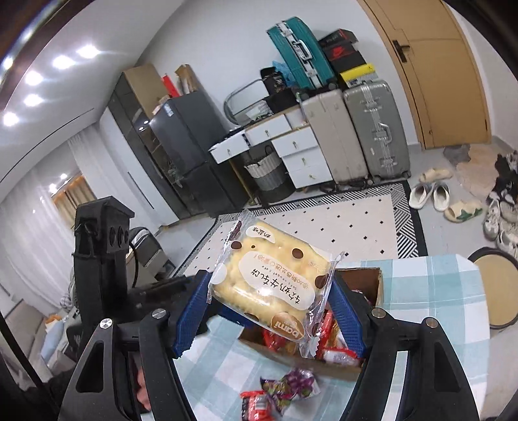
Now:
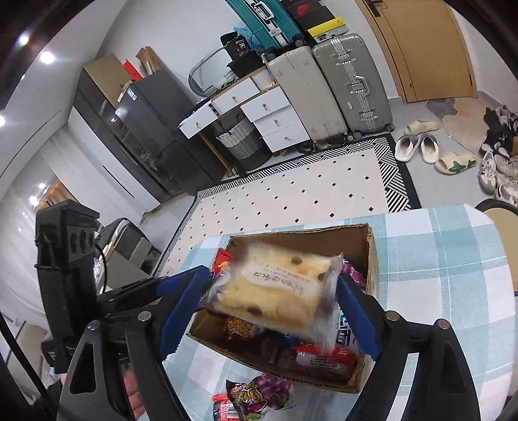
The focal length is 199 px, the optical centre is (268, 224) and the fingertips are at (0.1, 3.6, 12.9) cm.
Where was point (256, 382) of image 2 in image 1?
[287, 378]
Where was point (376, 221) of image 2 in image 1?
[385, 264]
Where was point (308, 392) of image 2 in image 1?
[325, 388]
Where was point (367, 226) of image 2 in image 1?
[379, 269]
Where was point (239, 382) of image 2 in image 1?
[269, 379]
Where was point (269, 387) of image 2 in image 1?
[296, 383]
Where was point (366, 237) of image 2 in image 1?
[377, 277]
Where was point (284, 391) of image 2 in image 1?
[307, 386]
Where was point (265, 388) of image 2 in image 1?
[293, 383]
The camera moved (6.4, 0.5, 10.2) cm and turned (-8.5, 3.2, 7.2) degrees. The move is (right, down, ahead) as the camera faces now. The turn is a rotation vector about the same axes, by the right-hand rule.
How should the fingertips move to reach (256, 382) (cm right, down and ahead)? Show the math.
Match in image 1: (287, 378)
Lens distortion: large, but it mostly cancels out here
With the camera's turn undone = (287, 378) rotated by (8.5, -3.2, -7.2) degrees = (290, 332)
Parallax in y = 332 − 382 = -50 px
Pixels from centre = 332 − 224 = 108 px
Depth = (focal length × move down − pixels from centre × move ahead) / parallax = (199 × 0.5 − 108 × 10.2) / (-50) = (99.5 − 1101.6) / (-50) = -1002.1 / (-50) = 20.0 cm
Right of the camera ≈ -1.5 cm
Down from the camera ≈ 20.8 cm
From the fingertips = (right, down, depth) − fingertips = (-1.5, 20.8, 20.0) − (0.1, 3.6, 12.9) = (-1.6, 17.2, 7.1) cm
Would closing now pinch that exact spot? no
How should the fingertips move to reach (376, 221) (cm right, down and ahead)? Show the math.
Match in image 1: (385, 264)
Lens distortion: too large to triangulate
Depth by eye ≈ 31.5 cm
Right of the camera ≈ 19.2 cm
Down from the camera ≈ -0.6 cm
From the fingertips = (right, down, depth) − fingertips = (19.2, -0.6, 31.5) − (0.1, 3.6, 12.9) = (19.1, -4.2, 18.6) cm
Would closing now pinch that exact spot? no
